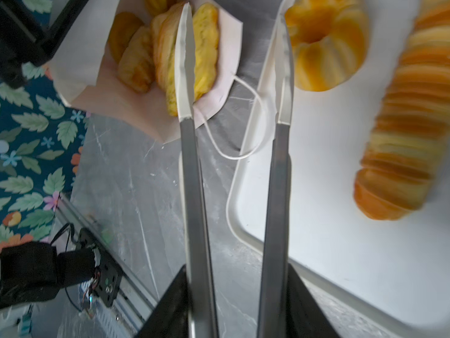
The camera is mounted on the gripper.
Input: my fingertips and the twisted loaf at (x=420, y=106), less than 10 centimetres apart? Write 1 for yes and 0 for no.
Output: 0
